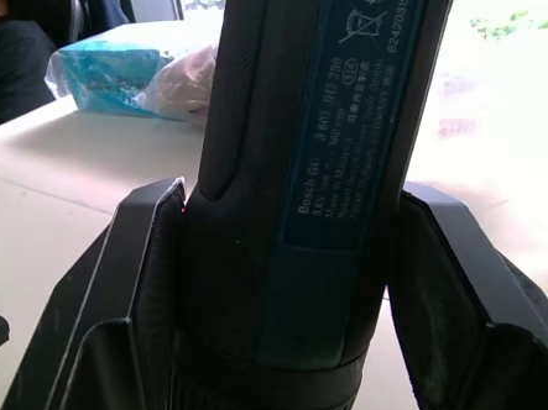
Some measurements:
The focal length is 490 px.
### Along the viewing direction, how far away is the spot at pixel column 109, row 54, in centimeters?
57 centimeters

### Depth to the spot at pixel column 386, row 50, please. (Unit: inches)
3 inches

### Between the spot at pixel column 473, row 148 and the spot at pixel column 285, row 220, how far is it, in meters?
0.37 meters

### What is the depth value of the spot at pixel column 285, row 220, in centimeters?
7 centimeters

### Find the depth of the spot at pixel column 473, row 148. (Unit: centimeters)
40 centimeters

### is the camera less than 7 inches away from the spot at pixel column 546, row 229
no

